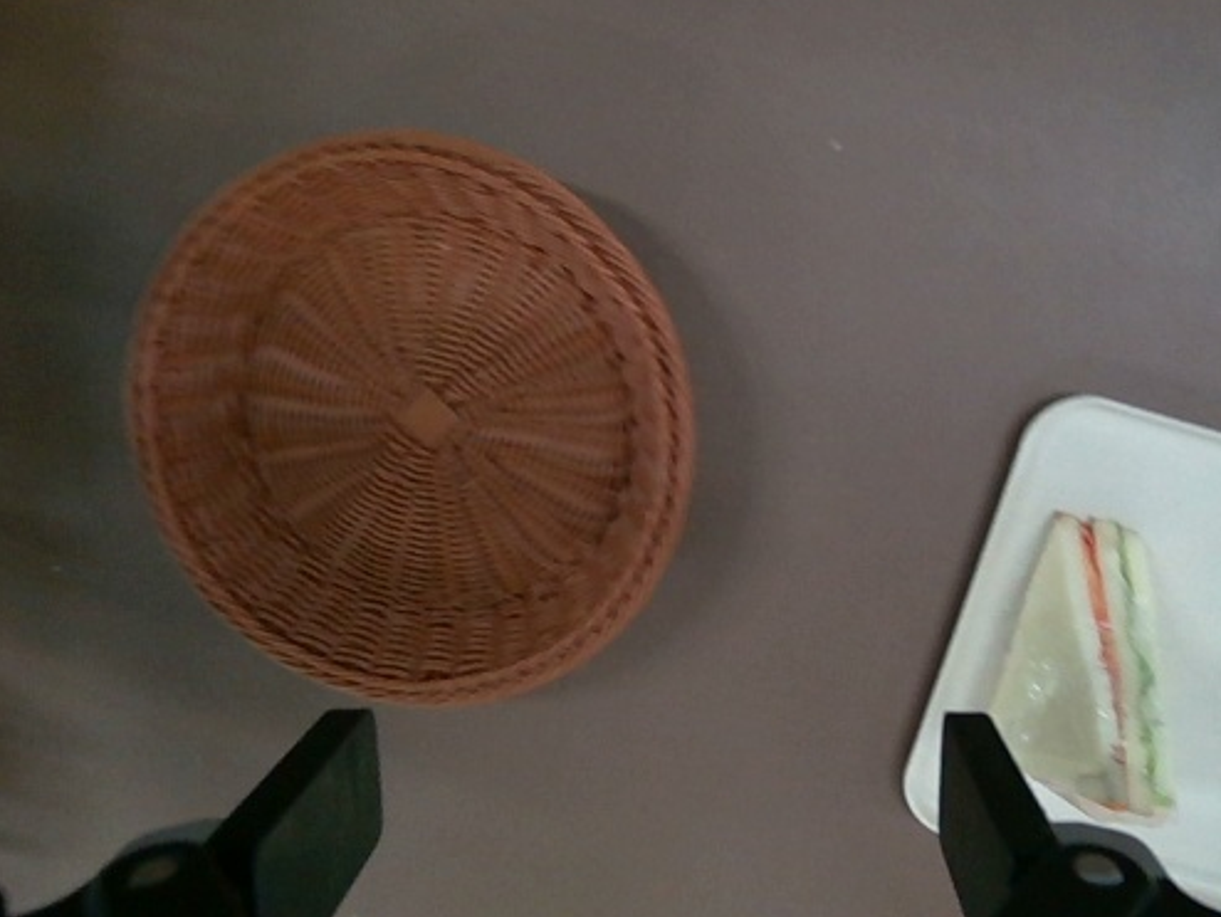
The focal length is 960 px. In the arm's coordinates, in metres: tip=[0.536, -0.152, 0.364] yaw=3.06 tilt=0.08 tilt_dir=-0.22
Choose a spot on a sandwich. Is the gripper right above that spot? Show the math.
Sandwich: at (1073, 710)
Spot straight below the gripper: (763, 409)
Gap right in the picture ≈ 0.153 m
Gap up in the picture ≈ -0.138 m
Picture right, in the arm's axes = (cos(yaw), sin(yaw)) = (cos(3.06), sin(3.06)) = (-0.997, 0.082)
Picture up, in the arm's axes = (-sin(yaw), cos(yaw)) = (-0.082, -0.997)
Move = gap right · picture right + gap up · picture up = 0.153 · (-0.997, 0.082) + (-0.138) · (-0.082, -0.997) = (-0.141, 0.150) m
Target = tip + move = (0.536, -0.152) + (-0.141, 0.150) = (0.395, -0.002) m
Length of the move = √((-0.141)² + 0.150²) = 0.206 m
Lined up (within 0.02 m)? 0.206 ≥ 0.02, so no
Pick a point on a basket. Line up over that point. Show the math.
Basket: at (411, 404)
Spot straight below the gripper: (763, 409)
Gap right in the picture ≈ -0.188 m
Gap up in the picture ≈ 0.006 m
Picture right, in the arm's axes = (cos(yaw), sin(yaw)) = (cos(3.06), sin(3.06)) = (-0.997, 0.082)
Picture up, in the arm's axes = (-sin(yaw), cos(yaw)) = (-0.082, -0.997)
Move = gap right · picture right + gap up · picture up = -0.188 · (-0.997, 0.082) + 0.006 · (-0.082, -0.997) = (0.187, -0.021) m
Target = tip + move = (0.536, -0.152) + (0.187, -0.021) = (0.723, -0.173) m
Length of the move = √(0.187² + (-0.021)²) = 0.188 m
Lined up to begin with (within 0.02 m)? 0.188 ≥ 0.02, so no
